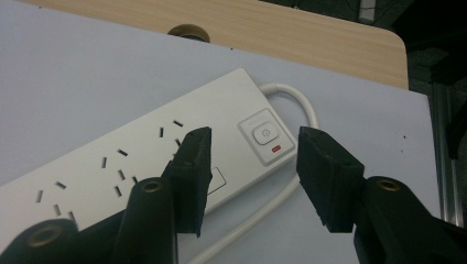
Please work out how wide the rocker switch is. Measure in cm. Tell me briefly.
=> Best guess: 1.8 centimeters.
What is the distance between the rocker switch at (264, 134) and the round grommet at (188, 31), measured point to point (cm)? Tell me briefly.
=> Roughly 16.9 centimeters.
Which of the two, the power strip or the round grommet, is further from the camera? Tell me briefly.
=> I think the round grommet.
Say the depth of the rocker switch. Measure in cm. Tell me briefly.
=> The depth is 17.7 centimeters.
